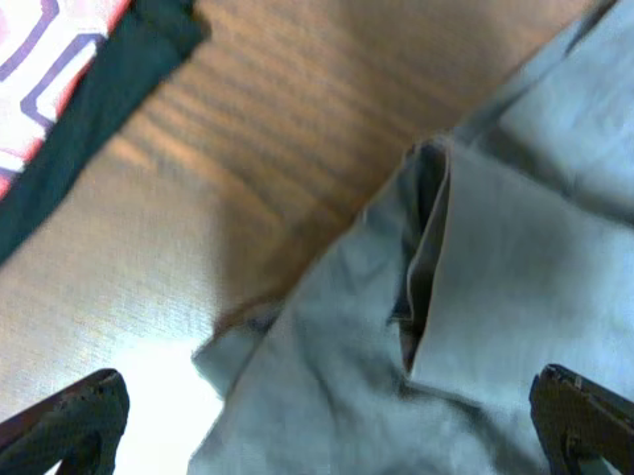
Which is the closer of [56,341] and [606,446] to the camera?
[606,446]

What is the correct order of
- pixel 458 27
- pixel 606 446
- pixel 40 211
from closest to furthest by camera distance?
pixel 606 446, pixel 40 211, pixel 458 27

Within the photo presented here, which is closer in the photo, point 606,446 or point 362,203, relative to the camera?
point 606,446

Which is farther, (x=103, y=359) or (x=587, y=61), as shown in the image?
(x=587, y=61)

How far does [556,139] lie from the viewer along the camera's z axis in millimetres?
207

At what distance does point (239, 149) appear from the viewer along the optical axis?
0.628 ft

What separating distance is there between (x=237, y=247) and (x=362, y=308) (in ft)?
0.202

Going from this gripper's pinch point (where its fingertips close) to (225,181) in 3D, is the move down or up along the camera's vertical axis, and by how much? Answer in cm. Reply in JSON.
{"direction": "up", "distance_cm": 5.9}

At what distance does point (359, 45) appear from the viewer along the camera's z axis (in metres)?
0.198

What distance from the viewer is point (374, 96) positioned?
0.650 ft

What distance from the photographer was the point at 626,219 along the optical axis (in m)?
0.204

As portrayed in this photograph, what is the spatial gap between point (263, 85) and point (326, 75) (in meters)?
0.029

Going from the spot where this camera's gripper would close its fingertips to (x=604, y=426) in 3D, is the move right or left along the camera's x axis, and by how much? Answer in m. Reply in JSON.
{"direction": "right", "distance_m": 0.046}

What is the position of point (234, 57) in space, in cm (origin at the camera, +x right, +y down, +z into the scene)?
(-3.7, -8.0, 19.2)

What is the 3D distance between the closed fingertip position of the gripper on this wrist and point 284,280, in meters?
0.100

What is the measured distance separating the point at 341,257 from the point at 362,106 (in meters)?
0.074

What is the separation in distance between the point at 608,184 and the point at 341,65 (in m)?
0.143

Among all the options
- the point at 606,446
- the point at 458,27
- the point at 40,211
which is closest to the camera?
the point at 606,446

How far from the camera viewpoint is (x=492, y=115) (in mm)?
203

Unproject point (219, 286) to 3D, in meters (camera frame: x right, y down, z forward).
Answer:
(-0.042, 0.022, 0.189)

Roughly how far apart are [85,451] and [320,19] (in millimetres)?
187

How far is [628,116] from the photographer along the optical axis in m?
0.211

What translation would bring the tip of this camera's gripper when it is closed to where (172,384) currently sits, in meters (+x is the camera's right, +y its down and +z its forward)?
(-0.064, 0.029, 0.091)

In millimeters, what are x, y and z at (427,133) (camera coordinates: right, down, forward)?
(52, -49, 201)

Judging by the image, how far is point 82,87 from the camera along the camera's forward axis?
0.175m

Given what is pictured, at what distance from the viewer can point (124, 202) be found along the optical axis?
186mm
